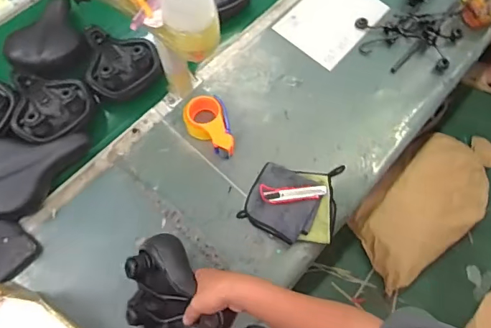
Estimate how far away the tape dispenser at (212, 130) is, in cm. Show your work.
Opposite edges: (203, 95), (225, 158)
True size across the line of sight ≈ 16.2 cm
Size in pixels = √((225 - 203)² + (158 - 95)²) = 67 px
Focal length ≈ 430 px
Distance = focal length × true size / size in pixels = 430 × 16.2 / 67 = 104.0 cm
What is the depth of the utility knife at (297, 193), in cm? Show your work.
Opposite edges: (259, 194), (327, 194)
True size across the line of sight ≈ 15.4 cm
Size in pixels = 327 - 259 = 68 px
Distance = focal length × true size / size in pixels = 430 × 15.4 / 68 = 97.4 cm
